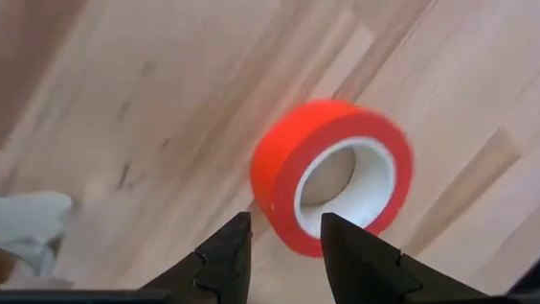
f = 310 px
[INFO] gripper approach distance the red tape roll located at x=332, y=177: 5 cm.
[INFO] the red tape roll located at x=332, y=177 horizontal side vs hand: Right.
